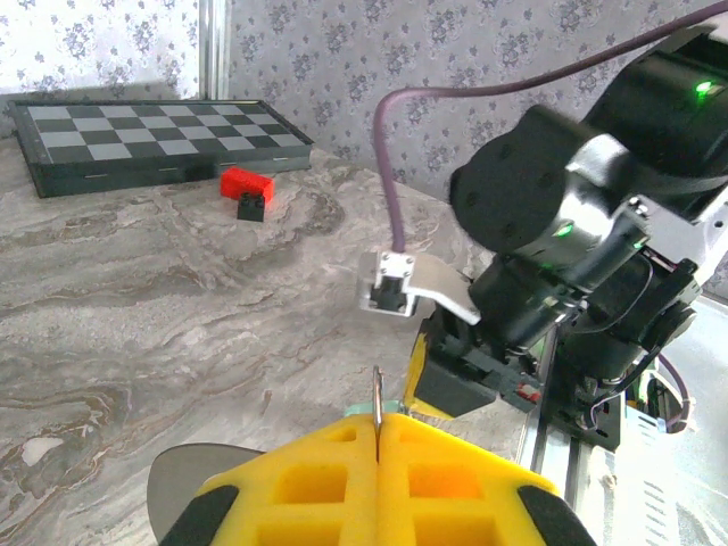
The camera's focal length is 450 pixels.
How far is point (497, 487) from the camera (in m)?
0.06
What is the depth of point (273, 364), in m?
0.38
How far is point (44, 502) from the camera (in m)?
0.26
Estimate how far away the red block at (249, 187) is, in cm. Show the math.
Real size ≈ 6.8 cm
Endpoints: (221, 179), (273, 195)
Apparent size = sqrt((273 - 221)^2 + (195 - 179)^2) = 54 px
Depth = focal length * real size / apparent size = 450 * 6.8 / 54 = 56.7 cm
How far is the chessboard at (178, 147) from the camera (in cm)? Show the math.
Real size ≈ 35.0 cm
Endpoints: (22, 149), (311, 147)
Apparent size = sqrt((311 - 22)^2 + (149 - 147)^2) = 289 px
Depth = focal length * real size / apparent size = 450 * 35.0 / 289 = 54.5 cm
